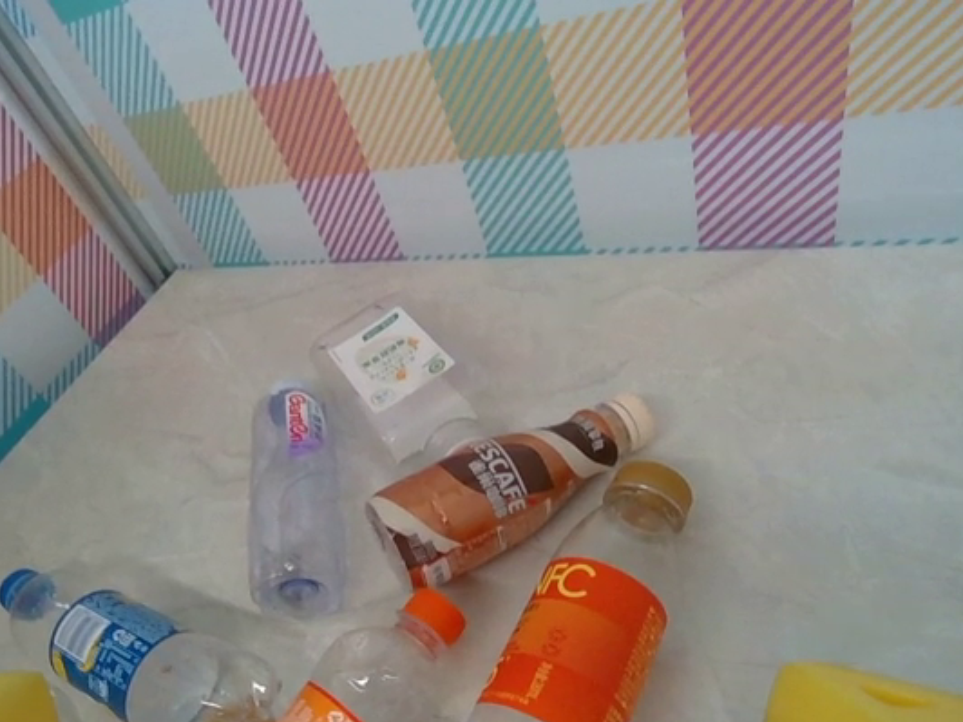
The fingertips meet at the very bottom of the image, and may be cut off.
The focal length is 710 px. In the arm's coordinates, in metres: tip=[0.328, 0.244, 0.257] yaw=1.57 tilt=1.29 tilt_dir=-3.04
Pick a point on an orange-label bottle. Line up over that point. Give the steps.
Orange-label bottle: pixel (569, 661)
Spot straight below the gripper: below the image
Offset right in the image ≈ 0.006 m
Offset up in the image ≈ 0.099 m
Image right, in the arm's axes = (cos(yaw), sin(yaw)) = (cos(1.57), sin(1.57)) = (0.001, 1.000)
Image up, in the arm's axes = (-sin(yaw), cos(yaw)) = (-1.000, 0.001)
Move = offset right · image right + offset up · image up = 0.006 · (0.001, 1.000) + 0.099 · (-1.000, 0.001) = (-0.099, 0.006) m
New position = tip + move = (0.328, 0.244) + (-0.099, 0.006) = (0.229, 0.250) m
Distance to move = √((-0.099)² + 0.006²) = 0.099 m
Already lined up (within 0.02 m)? 0.099 ≥ 0.02, so no
